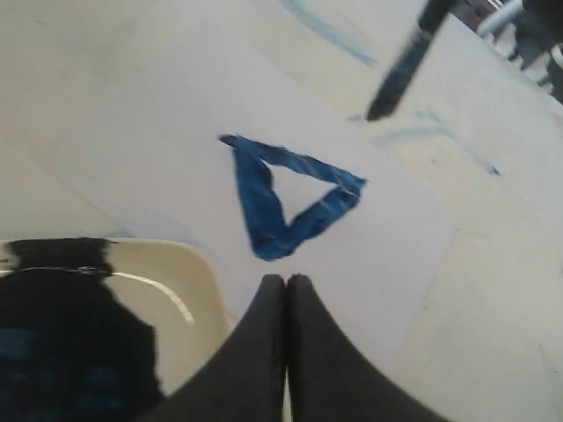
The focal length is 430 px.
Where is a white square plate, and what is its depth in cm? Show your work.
Pixel: (194, 281)
Endpoints: (139, 317), (214, 277)
Size in pixels = √((214 - 139)² + (317 - 277)²) = 85 px
Real size ≈ 5.6 cm
Depth = focal length × real size / size in pixels = 430 × 5.6 / 85 = 28.3 cm
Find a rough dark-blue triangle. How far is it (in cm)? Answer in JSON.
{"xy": [286, 194], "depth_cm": 37.9}
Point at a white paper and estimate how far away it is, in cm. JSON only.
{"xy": [159, 115], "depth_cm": 36.7}
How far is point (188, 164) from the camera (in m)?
0.356
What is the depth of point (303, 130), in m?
0.418
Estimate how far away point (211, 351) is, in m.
0.297
